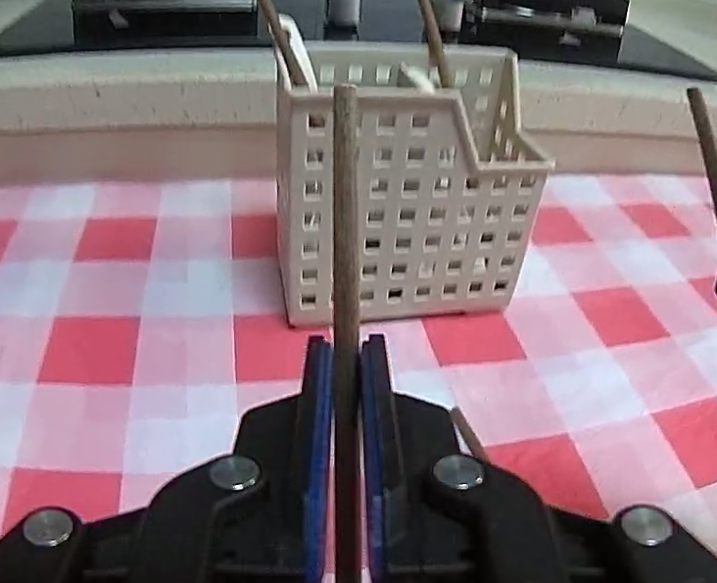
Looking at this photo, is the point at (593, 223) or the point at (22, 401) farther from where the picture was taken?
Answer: point at (593, 223)
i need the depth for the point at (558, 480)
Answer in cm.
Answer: 27.9
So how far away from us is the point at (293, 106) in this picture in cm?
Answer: 26.6
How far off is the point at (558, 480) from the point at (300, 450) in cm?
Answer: 23.2
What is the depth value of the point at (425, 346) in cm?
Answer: 35.3
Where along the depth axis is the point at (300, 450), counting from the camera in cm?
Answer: 8.6
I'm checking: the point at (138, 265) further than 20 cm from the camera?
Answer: Yes.
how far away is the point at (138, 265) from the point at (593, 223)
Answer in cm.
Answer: 36.0
